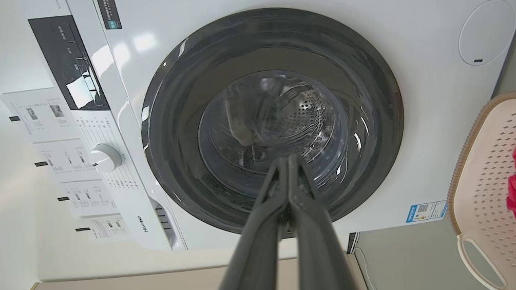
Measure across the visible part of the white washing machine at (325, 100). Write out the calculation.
Real size ≈ 78.1 cm
Edges: (72, 113), (491, 92)
Apparent size = √((491 - 72)² + (113 - 92)²) = 420 px
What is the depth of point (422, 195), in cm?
59.8
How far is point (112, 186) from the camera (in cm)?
52.6
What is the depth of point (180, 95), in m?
0.41
